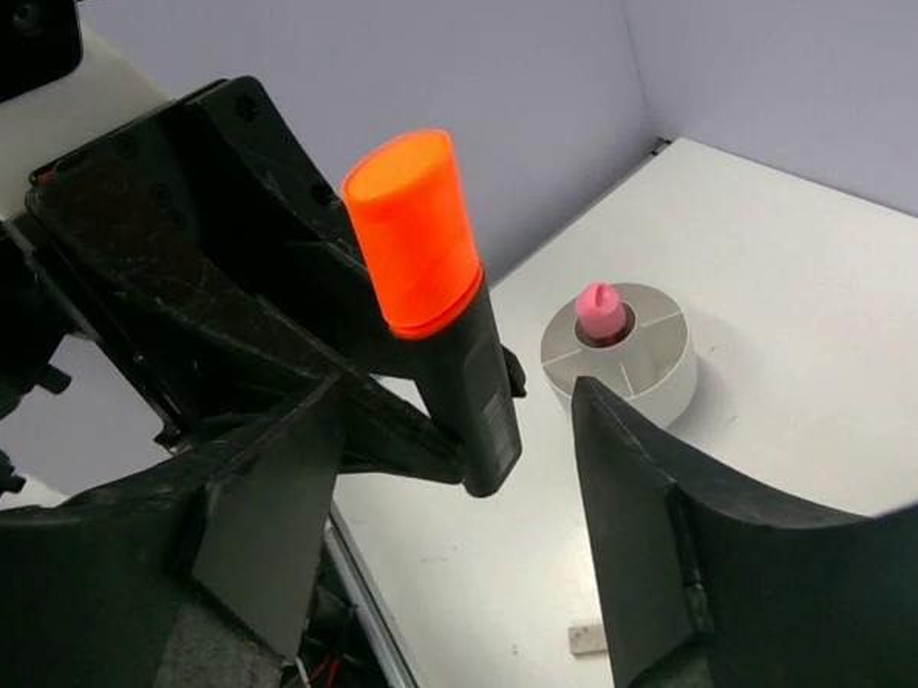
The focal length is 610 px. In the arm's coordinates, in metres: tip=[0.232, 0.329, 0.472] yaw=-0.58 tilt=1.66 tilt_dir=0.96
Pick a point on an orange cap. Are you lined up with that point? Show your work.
Orange cap: pixel (402, 197)
Going straight down, the gripper lands at: (456, 390)
Error right in the image ≈ 0.017 m (measured in the arm's xy plane; from this camera angle, the point appears left of the landing spot)
Error up in the image ≈ -0.003 m
Image right, in the arm's axes = (cos(yaw), sin(yaw)) = (cos(-0.58), sin(-0.58)) = (0.836, -0.548)
Image up, in the arm's axes = (-sin(yaw), cos(yaw)) = (0.548, 0.836)
Move = error right × image right + error up × image up = 0.017 × (0.836, -0.548) + (-0.003) × (0.548, 0.836) = (0.013, -0.012) m
Goal = tip + move = (0.232, 0.329) + (0.013, -0.012) = (0.245, 0.317) m
Length of the move = √(0.013² + (-0.012)²) = 0.018 m
Lined up (within 0.02 m)? 0.018 < 0.02, so yes
